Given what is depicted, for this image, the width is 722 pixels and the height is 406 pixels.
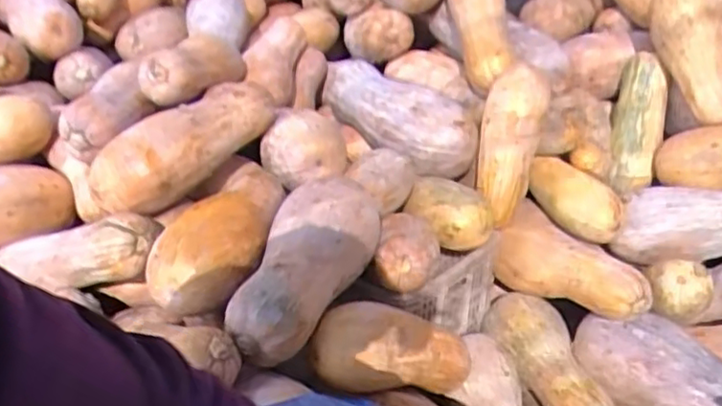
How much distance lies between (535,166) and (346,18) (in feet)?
1.992

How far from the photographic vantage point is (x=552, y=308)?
4.275 ft

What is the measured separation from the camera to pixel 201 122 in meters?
1.139

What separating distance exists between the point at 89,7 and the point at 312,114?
679mm

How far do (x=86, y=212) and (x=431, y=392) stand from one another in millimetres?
697

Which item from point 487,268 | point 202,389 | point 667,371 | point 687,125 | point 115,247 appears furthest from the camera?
point 687,125

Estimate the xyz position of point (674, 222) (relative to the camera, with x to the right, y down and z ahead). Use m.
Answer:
(0.665, 0.042, 1.391)

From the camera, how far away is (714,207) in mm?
1404

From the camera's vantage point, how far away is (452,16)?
4.808 ft

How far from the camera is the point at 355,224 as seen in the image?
3.329 feet

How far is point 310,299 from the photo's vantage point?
933 mm

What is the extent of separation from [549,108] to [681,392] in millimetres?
600

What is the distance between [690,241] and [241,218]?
96.1cm

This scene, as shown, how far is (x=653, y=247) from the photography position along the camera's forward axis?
140.9cm

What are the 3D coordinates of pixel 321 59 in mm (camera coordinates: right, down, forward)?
(-98, -353, 1617)

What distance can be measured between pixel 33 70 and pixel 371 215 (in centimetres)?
88.2

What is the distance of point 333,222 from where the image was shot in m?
0.997

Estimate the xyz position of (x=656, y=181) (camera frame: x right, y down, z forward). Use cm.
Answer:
(67.8, -4.9, 150.8)

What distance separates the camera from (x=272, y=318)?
2.895 ft

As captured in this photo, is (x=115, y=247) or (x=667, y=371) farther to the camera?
(x=667, y=371)

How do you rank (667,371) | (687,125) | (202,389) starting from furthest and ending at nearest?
(687,125), (667,371), (202,389)

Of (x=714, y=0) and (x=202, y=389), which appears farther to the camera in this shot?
(x=714, y=0)

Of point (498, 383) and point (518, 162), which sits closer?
point (498, 383)
